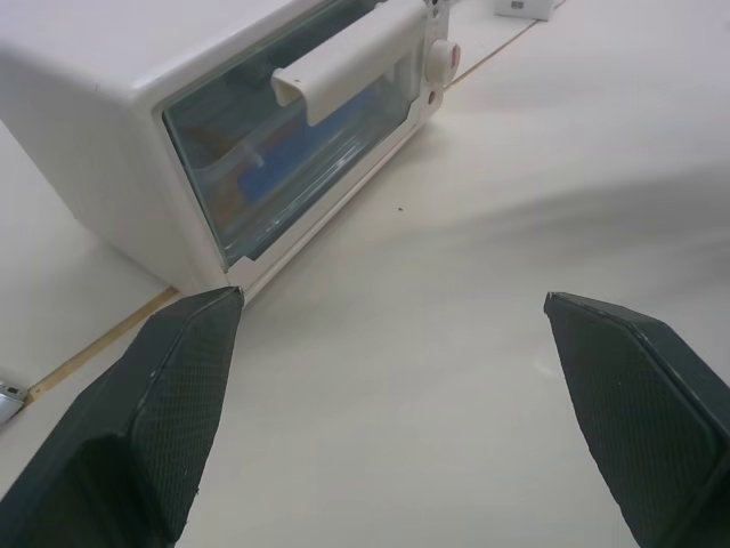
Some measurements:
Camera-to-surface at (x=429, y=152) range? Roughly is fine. 17 inches
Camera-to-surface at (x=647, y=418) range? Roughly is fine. 3 inches
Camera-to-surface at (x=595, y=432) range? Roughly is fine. 3 inches
